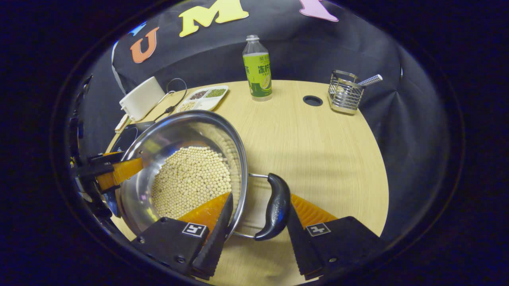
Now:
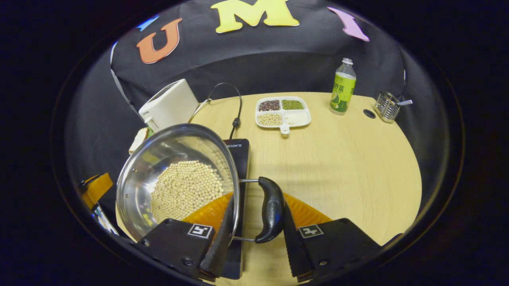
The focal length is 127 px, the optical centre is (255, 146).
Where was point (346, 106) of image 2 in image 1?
[264, 89]
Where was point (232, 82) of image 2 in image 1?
[192, 75]
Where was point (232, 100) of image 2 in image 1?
[183, 91]
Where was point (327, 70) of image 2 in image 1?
[281, 56]
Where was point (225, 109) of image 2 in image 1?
[174, 99]
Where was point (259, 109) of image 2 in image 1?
[189, 98]
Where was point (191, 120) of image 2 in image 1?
[152, 110]
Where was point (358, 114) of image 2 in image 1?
[292, 99]
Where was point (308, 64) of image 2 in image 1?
hidden
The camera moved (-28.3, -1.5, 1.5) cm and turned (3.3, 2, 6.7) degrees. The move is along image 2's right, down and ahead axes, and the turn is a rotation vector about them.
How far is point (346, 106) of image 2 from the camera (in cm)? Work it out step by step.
Match in image 1: (264, 89)
Lens distortion: too large to triangulate
Estimated depth ~ 29.2 cm
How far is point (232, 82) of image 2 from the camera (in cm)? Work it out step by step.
Match in image 1: (192, 75)
Lens distortion: too large to triangulate
Estimated depth ~ 49.6 cm
